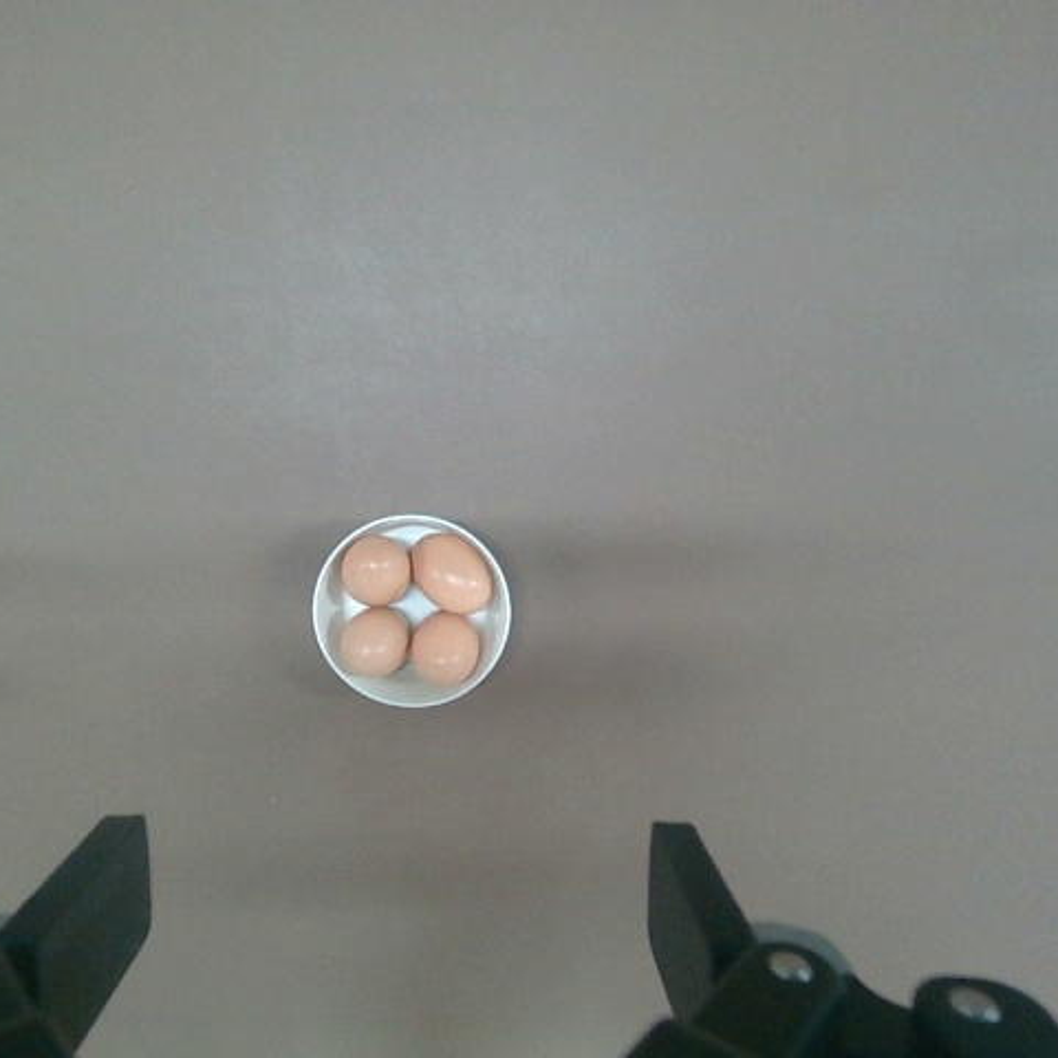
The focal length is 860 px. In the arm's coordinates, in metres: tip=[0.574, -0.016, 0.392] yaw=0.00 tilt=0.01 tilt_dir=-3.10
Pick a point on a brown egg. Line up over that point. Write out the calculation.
Brown egg: at (450, 571)
Spot straight below the gripper: (446, 563)
Error right in the image: about 0.002 m
Error up in the image: about -0.005 m
Image right, in the arm's axes = (cos(yaw), sin(yaw)) = (cos(0.00), sin(0.00)) = (1.000, 0.000)
Image up, in the arm's axes = (-sin(yaw), cos(yaw)) = (0.000, 1.000)
Move = error right * image right + error up * image up = 0.002 * (1.000, 0.000) + (-0.005) * (0.000, 1.000) = (0.002, -0.005) m
Goal = tip + move = (0.574, -0.016) + (0.002, -0.005) = (0.576, -0.021) m
Length of the move = sqrt(0.002^2 + (-0.005)^2) = 0.005 m
Lined up already (within 0.02 m)? 0.005 < 0.02, so yes
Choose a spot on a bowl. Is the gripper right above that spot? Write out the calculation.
Bowl: at (402, 688)
Spot straight below the gripper: (446, 563)
Error right in the image: about -0.029 m
Error up in the image: about -0.078 m
Image right, in the arm's axes = (cos(yaw), sin(yaw)) = (cos(0.00), sin(0.00)) = (1.000, 0.000)
Image up, in the arm's axes = (-sin(yaw), cos(yaw)) = (0.000, 1.000)
Move = error right * image right + error up * image up = -0.029 * (1.000, 0.000) + (-0.078) * (0.000, 1.000) = (-0.029, -0.078) m
Goal = tip + move = (0.574, -0.016) + (-0.029, -0.078) = (0.545, -0.094) m
Length of the move = sqrt((-0.029)^2 + (-0.078)^2) = 0.083 m
Lined up (within 0.02 m)? 0.083 >= 0.02, so no
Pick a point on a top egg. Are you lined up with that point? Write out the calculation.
Top egg: at (378, 560)
Spot straight below the gripper: (446, 563)
Error right in the image: about -0.041 m
Error up in the image: about 0.003 m
Image right, in the arm's axes = (cos(yaw), sin(yaw)) = (cos(0.00), sin(0.00)) = (1.000, 0.000)
Image up, in the arm's axes = (-sin(yaw), cos(yaw)) = (0.000, 1.000)
Move = error right * image right + error up * image up = -0.041 * (1.000, 0.000) + 0.003 * (0.000, 1.000) = (-0.041, 0.003) m
Goal = tip + move = (0.574, -0.016) + (-0.041, 0.003) = (0.533, -0.013) m
Length of the move = sqrt((-0.041)^2 + 0.003^2) = 0.041 m
Lined up (within 0.02 m)? 0.041 >= 0.02, so no
